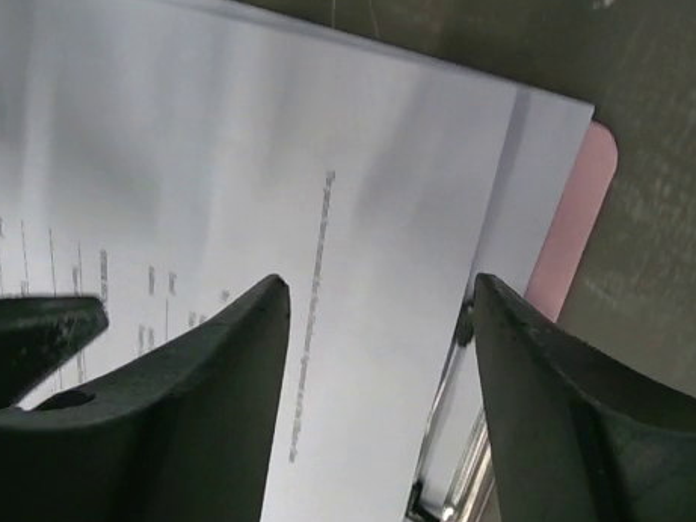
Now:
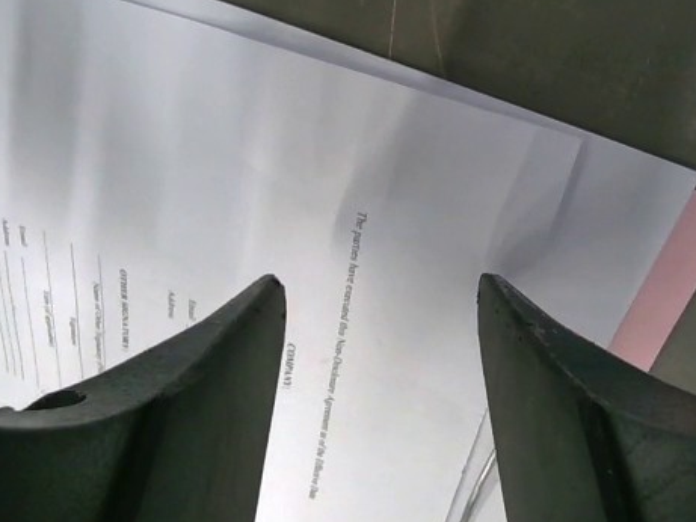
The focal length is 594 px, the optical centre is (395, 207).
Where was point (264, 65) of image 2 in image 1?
[226, 44]
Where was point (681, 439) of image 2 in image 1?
on the gripper
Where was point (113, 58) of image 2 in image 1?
[87, 47]
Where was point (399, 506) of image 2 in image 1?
[366, 448]
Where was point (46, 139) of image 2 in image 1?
[22, 128]
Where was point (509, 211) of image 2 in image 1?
[443, 156]
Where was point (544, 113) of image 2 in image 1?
[465, 68]
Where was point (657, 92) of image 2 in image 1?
[554, 43]
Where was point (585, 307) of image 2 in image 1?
[513, 235]
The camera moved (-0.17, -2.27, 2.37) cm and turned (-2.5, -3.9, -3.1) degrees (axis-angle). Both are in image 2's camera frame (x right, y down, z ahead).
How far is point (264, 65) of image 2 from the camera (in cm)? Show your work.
Same point in image 1: (226, 44)
Lens distortion: small
With the camera's turn undone = (226, 44) rotated by (2.5, 3.9, 3.1) degrees = (277, 11)
Parallax in y = 11 − 65 = -54 px
Pixels from centre = 11 − 207 = -196 px
Depth = (focal length × move down − pixels from centre × move ahead) / parallax = (594 × (-2.27) − (-196) × 2.37) / (-54) = (-1348.38 − (-464.52)) / (-54) = -883.86 / (-54) = 16.4 cm
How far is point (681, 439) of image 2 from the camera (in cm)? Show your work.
Same point in image 1: it moves with the camera, so can't triangulate
Depth by eye ≈ 4.8 cm
